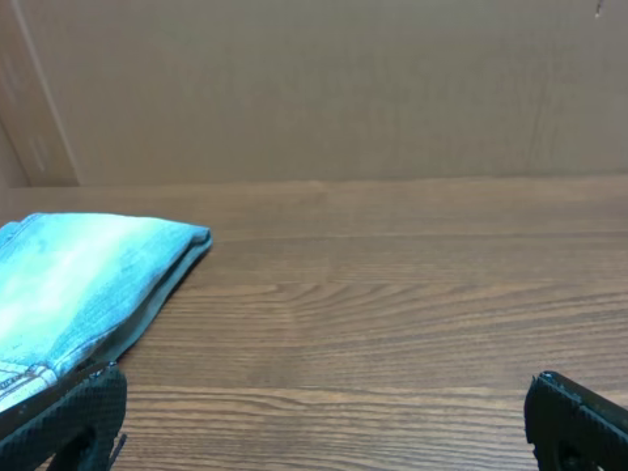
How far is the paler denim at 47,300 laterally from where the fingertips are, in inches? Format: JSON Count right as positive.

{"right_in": -8.8}

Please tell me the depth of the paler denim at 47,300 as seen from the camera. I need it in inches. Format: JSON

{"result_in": 13.1}

